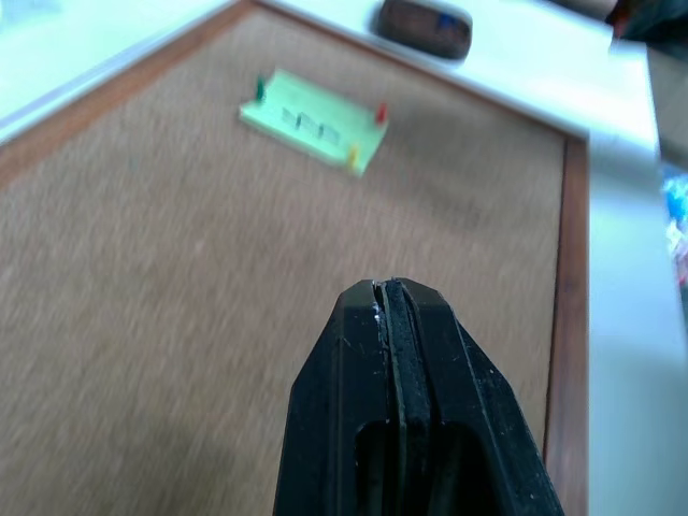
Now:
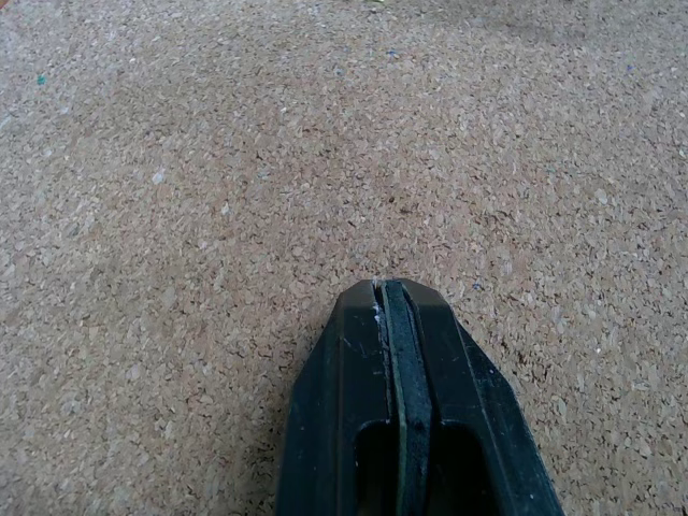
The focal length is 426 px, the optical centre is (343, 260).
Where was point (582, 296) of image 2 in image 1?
hidden
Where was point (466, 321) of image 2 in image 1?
hidden
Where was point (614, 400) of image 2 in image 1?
hidden
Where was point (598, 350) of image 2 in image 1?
hidden
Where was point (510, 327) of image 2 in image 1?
hidden
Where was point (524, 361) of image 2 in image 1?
hidden
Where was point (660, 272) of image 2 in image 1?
hidden
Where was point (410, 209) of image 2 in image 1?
hidden
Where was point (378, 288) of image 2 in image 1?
on the gripper
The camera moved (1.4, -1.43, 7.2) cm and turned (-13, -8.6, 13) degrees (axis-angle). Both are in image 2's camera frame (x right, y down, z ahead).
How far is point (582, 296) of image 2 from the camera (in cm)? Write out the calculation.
Match in image 1: hidden, so can't triangulate
Depth ≈ 10.7 cm
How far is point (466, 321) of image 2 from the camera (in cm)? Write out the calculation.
Match in image 1: hidden, so can't triangulate
Depth ≈ 10.5 cm
